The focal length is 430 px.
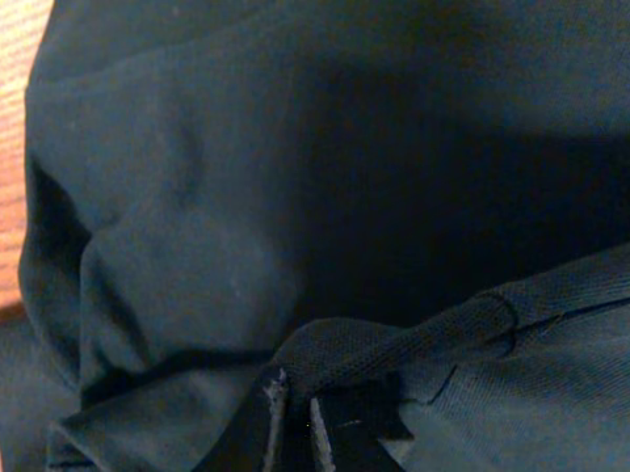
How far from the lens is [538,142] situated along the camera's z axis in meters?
0.15

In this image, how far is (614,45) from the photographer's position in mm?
144

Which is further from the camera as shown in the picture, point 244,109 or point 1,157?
point 1,157

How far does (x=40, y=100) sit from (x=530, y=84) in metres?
0.21

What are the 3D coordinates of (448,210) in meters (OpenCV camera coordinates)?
(0.048, -0.009, 0.158)

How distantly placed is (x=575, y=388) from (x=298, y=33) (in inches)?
6.30

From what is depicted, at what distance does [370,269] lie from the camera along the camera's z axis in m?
0.16

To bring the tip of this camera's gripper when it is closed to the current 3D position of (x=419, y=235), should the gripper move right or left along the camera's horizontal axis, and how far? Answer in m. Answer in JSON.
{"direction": "right", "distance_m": 0.043}

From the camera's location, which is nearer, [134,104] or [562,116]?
[562,116]

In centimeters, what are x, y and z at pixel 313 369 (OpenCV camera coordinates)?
(-0.1, 2.9, 9.3)

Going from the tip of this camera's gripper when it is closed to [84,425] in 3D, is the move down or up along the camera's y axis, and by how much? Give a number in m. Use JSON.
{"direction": "down", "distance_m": 0.037}

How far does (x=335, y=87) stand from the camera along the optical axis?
165 millimetres

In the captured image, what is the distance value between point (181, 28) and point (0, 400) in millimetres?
193

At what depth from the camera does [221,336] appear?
0.17m

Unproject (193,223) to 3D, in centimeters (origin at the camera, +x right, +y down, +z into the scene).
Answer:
(-5.1, -0.5, 17.6)

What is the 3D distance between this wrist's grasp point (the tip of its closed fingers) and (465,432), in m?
0.09

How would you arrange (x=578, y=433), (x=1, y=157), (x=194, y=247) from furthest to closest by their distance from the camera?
(x=1, y=157) → (x=194, y=247) → (x=578, y=433)

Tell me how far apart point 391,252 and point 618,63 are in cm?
9.8

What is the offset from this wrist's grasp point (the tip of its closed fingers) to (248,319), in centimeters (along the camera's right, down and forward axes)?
(-2.2, 0.0, 7.7)

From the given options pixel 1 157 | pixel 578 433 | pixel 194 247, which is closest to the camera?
pixel 578 433

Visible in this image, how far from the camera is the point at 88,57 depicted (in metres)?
0.19

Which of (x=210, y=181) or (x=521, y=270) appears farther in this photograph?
(x=210, y=181)

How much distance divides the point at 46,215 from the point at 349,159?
0.14 metres

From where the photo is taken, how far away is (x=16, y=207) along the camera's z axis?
0.20 metres

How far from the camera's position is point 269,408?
7.2 cm

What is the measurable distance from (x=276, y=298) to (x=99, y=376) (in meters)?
0.09

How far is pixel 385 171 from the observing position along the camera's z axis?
6.40 inches
